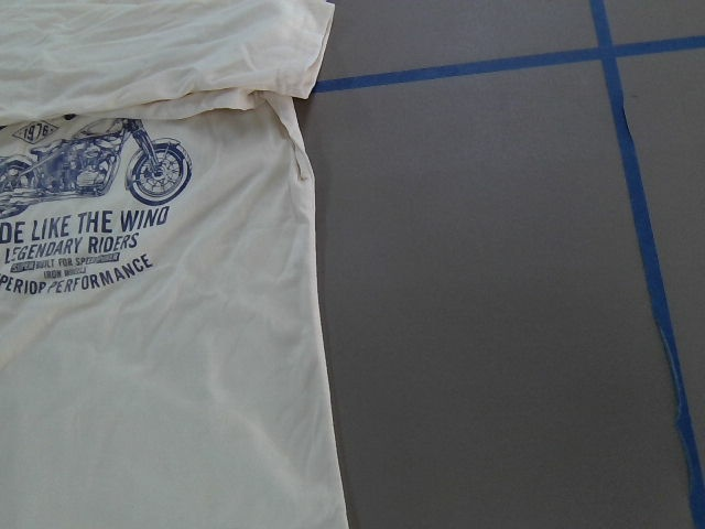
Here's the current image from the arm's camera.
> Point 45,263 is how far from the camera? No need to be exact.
Roughly 37 cm.
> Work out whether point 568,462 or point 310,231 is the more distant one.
Point 310,231.
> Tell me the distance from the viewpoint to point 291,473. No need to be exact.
Roughly 32 cm.
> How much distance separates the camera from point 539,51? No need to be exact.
Roughly 37 cm.
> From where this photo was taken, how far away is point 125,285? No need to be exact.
Roughly 36 cm.
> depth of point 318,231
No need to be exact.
Roughly 36 cm.
